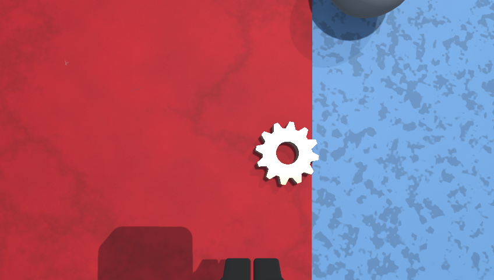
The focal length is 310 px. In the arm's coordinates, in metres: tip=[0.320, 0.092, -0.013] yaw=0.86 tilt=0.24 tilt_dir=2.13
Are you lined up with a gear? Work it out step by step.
Gear: at (300, 149)
Spot straight below the gripper: (243, 237)
Offset right in the picture ≈ 0.034 m
Offset up in the picture ≈ 0.053 m
Picture right, in the arm's axes = (cos(yaw), sin(yaw)) = (cos(0.86), sin(0.86)) = (0.652, 0.758)
Picture up, in the arm's axes = (-sin(yaw), cos(yaw)) = (-0.758, 0.652)
Move = offset right × picture right + offset up × picture up = 0.034 × (0.652, 0.758) + 0.053 × (-0.758, 0.652) = (-0.018, 0.060) m
New position = tip + move = (0.320, 0.092) + (-0.018, 0.060) = (0.302, 0.152) m
Distance to move = √((-0.018)² + 0.060²) = 0.063 m
Lined up (within 0.02 m)? 0.063 ≥ 0.02, so no
